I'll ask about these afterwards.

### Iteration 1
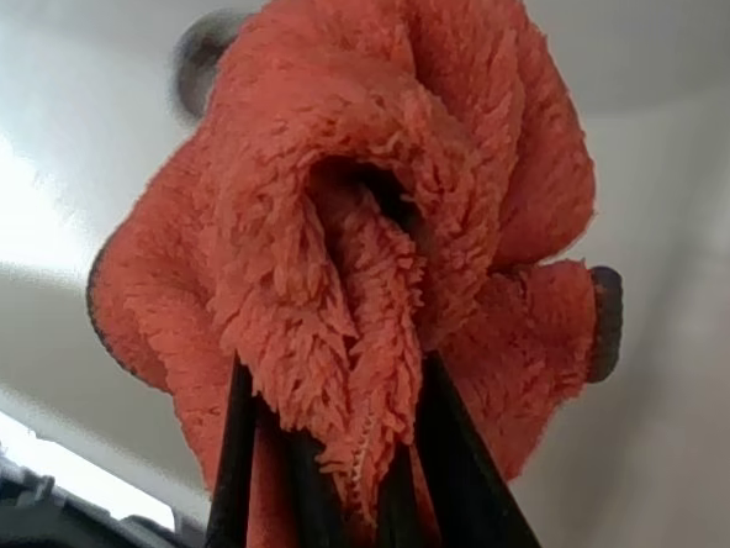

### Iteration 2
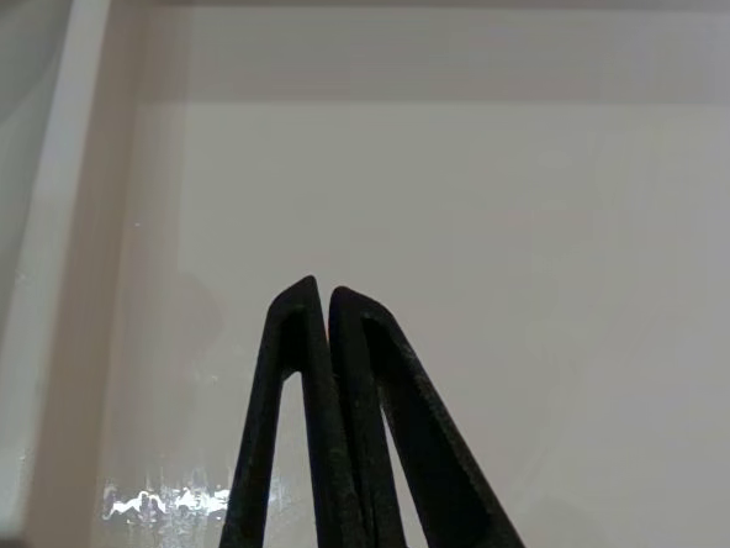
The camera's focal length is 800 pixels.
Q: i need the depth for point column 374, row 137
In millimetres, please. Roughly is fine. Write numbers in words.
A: Three hundred fifty-five millimetres.
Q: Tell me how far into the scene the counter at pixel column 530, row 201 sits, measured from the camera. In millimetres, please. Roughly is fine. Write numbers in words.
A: Three hundred thirty-nine millimetres.
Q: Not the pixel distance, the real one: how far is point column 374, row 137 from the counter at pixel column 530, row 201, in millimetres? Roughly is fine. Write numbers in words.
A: Seventy-two millimetres.
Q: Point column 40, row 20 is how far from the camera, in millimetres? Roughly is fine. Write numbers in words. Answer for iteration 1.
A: Five hundred fifty-one millimetres.
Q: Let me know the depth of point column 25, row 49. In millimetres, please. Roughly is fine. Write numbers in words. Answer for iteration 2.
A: Three hundred eighty millimetres.
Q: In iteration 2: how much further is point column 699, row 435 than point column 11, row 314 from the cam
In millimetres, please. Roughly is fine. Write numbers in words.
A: Fifty millimetres.
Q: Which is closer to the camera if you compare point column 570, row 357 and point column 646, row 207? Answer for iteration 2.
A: Point column 570, row 357.
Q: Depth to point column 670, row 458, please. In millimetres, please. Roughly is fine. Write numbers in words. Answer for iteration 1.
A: Three hundred twenty-two millimetres.
